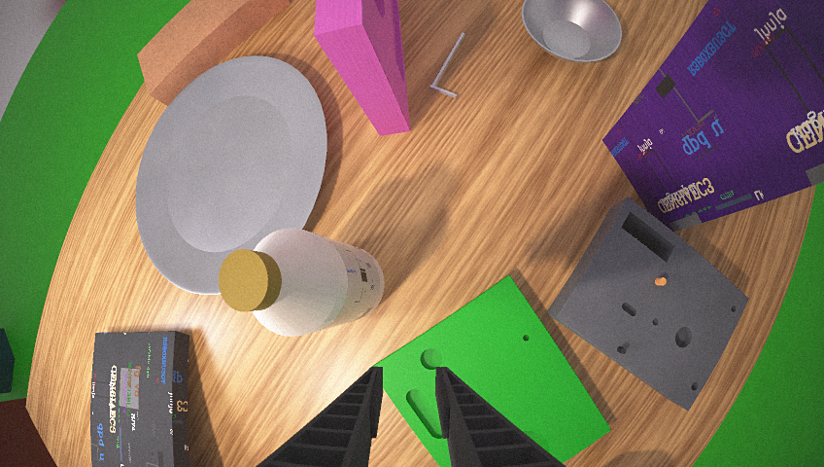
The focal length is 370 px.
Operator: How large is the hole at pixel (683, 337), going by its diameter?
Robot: 0.017 meters
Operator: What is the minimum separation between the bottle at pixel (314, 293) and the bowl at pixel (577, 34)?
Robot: 0.233 meters
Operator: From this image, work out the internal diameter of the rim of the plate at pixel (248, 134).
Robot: 0.251 meters
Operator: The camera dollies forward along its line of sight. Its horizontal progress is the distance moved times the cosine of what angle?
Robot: 78°
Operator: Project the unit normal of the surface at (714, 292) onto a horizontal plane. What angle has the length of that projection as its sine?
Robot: 0°
